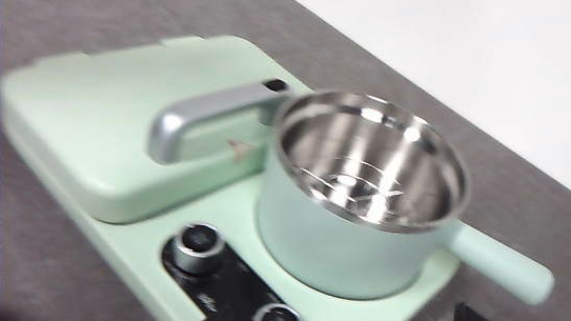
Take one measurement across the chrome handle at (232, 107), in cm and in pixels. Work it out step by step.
True size ≈ 12.9 cm
Edge pixels: (148, 143), (288, 84)
Size in the image = sqrt((288 - 148)^2 + (143 - 84)^2) = 152 px
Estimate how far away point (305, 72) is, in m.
0.707
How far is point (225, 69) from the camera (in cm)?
47.5
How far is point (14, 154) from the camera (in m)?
0.435
